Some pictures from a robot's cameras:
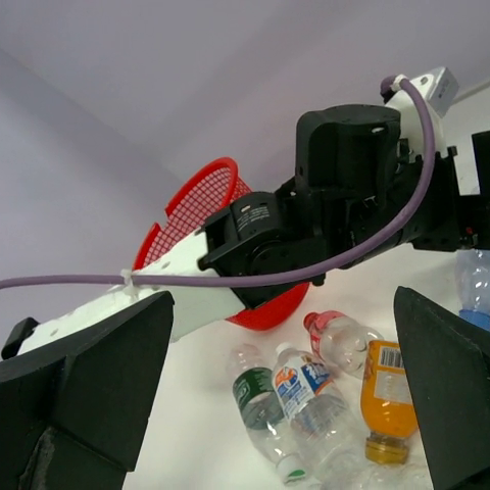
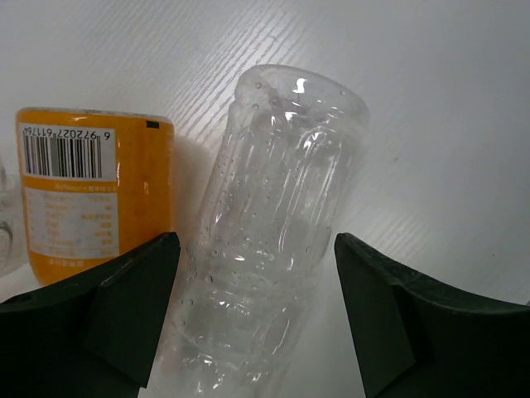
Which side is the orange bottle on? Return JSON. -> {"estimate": "left"}
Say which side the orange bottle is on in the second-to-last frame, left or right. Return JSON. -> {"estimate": "right"}
